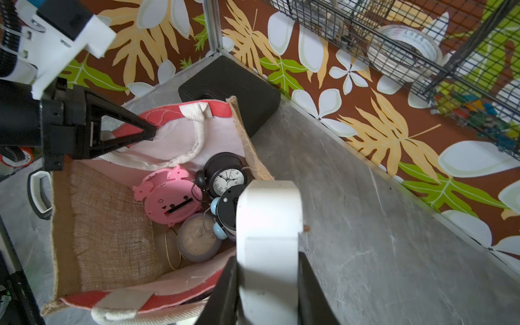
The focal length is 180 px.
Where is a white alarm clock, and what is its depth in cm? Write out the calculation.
Pixel: (267, 239)
Edges: (236, 252), (298, 252)
Apparent span = 298 - 236 = 62 px
Physical span ~ 2.7 cm
Distance from the camera = focal length * physical span / apparent span = 180 * 2.7 / 62 = 7.8 cm
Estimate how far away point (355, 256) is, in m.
0.404
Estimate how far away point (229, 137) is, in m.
0.339
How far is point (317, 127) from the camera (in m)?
0.549
